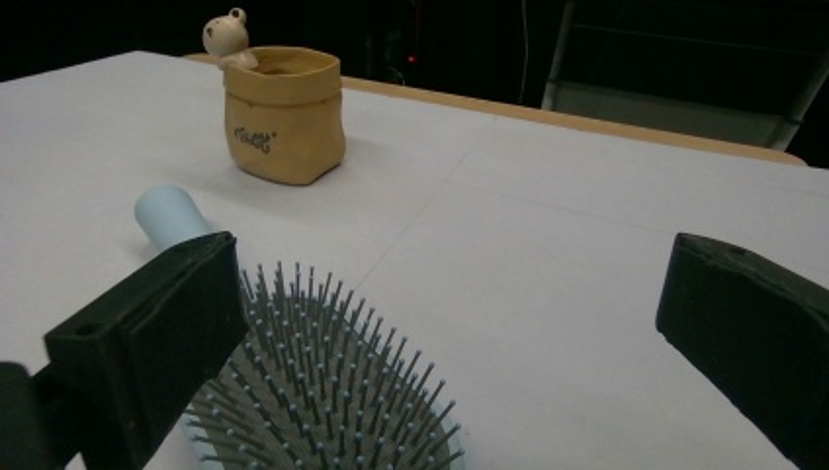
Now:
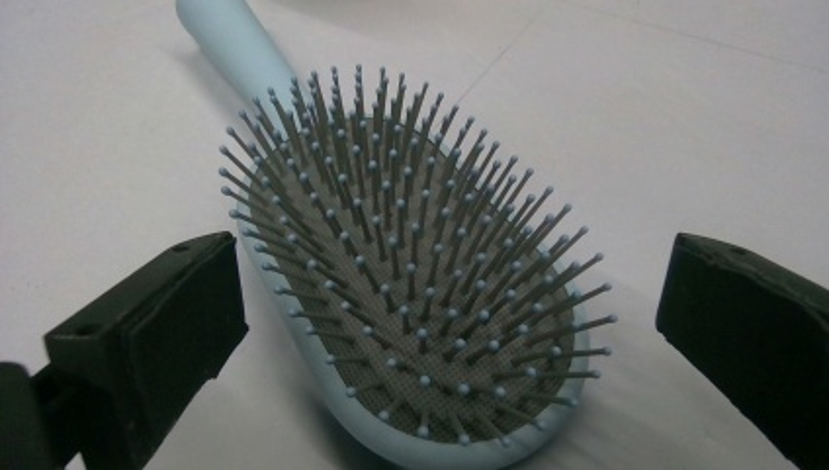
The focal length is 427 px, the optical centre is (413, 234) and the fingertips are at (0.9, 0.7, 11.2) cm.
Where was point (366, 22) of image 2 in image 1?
[295, 211]
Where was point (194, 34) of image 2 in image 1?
[146, 229]
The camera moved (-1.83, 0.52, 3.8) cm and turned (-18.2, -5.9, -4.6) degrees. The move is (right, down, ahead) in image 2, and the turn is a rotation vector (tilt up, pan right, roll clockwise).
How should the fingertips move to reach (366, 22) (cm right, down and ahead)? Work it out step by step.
Match in image 1: (295, 211)
Lens distortion: small
Corrected for the turn = (295, 211) rotated by (18.2, 5.9, 4.6) degrees = (343, 62)
Disparity in y = 62 − 22 = 40 px
Pixels from centre = 62 − 234 = -172 px
Depth = (focal length × move down − pixels from centre × move ahead) / disparity = (427 × 0.52 − (-172) × 3.8) / 40 = (222.04 − (-653.6)) / 40 = 875.64 / 40 = 21.9 cm
Right of the camera = (x − centre x) × depth / focal length = (366 − 413) × 21.9 / 427 = -2.4 cm
Down from the camera = (y − centre y) × depth / focal length = (22 − 234) × 21.9 / 427 = -10.9 cm
Offset = (right, down, depth) − fingertips = (-2.4, -10.9, 21.9) − (0.9, 0.7, 11.2) = (-3.3, -11.6, 10.7) cm
Between the fingers? no
